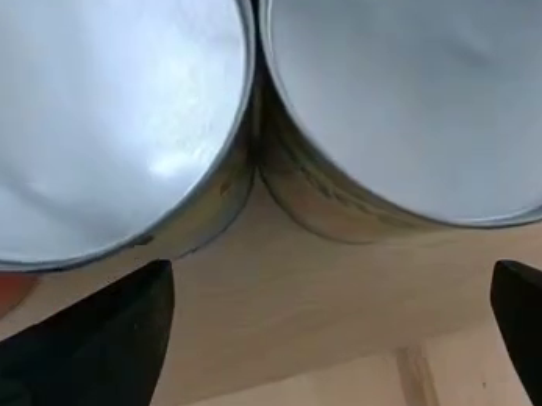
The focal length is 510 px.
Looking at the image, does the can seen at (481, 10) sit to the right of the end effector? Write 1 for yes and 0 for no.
1
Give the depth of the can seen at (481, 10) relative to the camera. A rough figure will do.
4 inches
